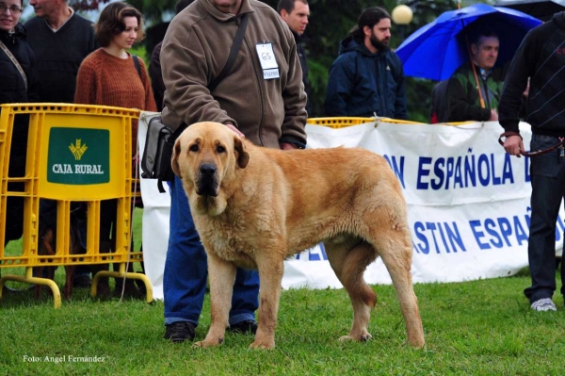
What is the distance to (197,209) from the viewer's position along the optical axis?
1034 centimetres

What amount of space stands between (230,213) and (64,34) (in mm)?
7621

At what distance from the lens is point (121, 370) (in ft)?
31.5

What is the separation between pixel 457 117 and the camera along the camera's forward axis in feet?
66.0

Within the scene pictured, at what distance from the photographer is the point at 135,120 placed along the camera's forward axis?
1569cm

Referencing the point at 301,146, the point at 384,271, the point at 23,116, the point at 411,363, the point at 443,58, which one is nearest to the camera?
the point at 411,363

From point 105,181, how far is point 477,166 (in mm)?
5693

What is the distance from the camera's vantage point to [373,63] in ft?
64.0

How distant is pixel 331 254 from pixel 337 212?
733 mm

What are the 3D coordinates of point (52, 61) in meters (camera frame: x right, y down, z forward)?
(-2.27, -1.24, 17.28)

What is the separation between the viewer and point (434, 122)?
2220 centimetres

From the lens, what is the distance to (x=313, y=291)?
15930 millimetres

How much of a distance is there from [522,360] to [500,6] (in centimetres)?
1368

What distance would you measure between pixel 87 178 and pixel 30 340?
388cm

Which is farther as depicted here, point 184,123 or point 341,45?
point 341,45

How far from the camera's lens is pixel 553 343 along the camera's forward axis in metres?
11.1

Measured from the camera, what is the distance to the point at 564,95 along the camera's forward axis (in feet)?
46.5

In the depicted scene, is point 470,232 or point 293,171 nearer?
point 293,171

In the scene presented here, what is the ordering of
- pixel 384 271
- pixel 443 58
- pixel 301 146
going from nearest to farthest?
pixel 301 146, pixel 384 271, pixel 443 58

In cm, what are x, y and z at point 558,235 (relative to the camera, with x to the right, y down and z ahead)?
(320, 54, 2031)

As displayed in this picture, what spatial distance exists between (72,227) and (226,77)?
4.84 meters

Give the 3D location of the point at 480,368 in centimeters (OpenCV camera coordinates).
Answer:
(107, 97, 945)

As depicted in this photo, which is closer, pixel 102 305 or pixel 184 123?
pixel 184 123
